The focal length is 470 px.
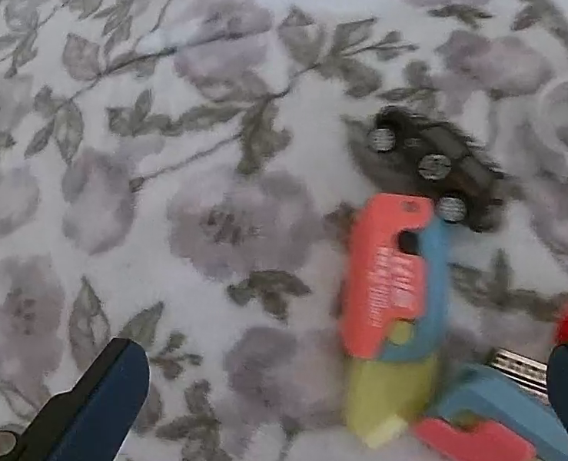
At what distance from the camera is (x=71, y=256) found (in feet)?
0.778

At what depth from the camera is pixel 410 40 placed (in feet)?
0.817

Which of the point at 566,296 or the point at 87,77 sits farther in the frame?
the point at 87,77

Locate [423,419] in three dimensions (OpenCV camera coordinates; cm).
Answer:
(5.3, 7.6, 17.1)

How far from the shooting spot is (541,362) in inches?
7.30

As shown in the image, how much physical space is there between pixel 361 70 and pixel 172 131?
109 millimetres

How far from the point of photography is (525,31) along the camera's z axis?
0.794ft

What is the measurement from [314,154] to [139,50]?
0.454 ft

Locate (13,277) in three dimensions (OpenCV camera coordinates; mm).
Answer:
(-157, 28, 239)

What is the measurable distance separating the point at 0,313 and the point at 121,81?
15.6 cm

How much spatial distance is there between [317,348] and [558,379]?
121 millimetres

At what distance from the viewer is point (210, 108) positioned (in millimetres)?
253

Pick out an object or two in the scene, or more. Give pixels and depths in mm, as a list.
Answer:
- black toy car [436, 167]: 193 mm

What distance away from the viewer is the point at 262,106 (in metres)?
0.249

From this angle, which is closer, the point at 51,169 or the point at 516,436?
the point at 516,436

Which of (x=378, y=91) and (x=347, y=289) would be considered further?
(x=378, y=91)

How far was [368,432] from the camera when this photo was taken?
0.178m

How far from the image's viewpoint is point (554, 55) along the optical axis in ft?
0.768
